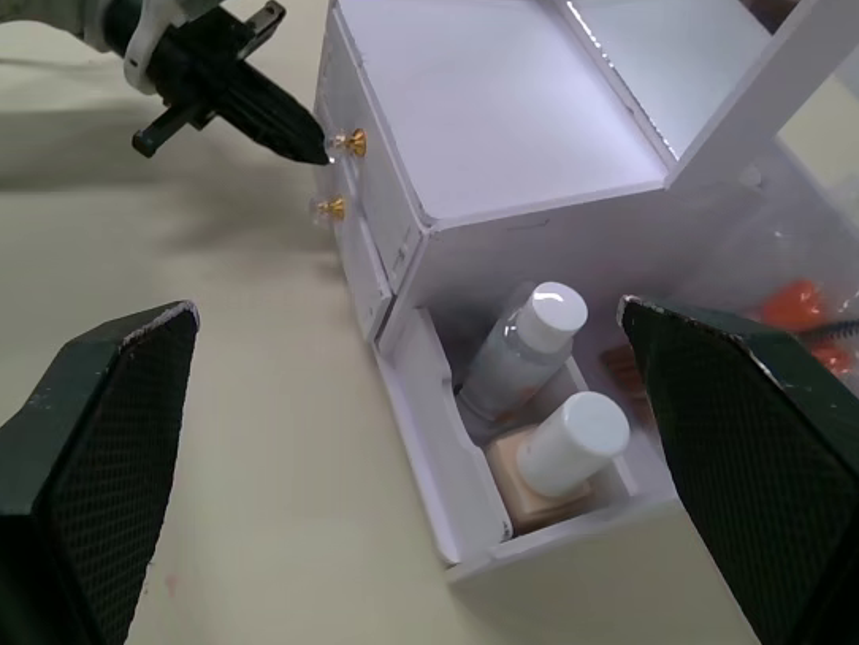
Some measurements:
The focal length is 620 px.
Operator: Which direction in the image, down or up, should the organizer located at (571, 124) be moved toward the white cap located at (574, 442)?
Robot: Down.
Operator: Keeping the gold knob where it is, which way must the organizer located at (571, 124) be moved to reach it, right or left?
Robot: Left.
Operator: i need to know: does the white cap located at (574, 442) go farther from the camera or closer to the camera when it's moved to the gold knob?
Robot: Farther.
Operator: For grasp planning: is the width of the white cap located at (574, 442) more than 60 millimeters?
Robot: No.
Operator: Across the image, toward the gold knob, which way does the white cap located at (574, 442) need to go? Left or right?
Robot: Left.
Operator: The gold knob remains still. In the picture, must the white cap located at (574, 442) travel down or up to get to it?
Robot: Up.
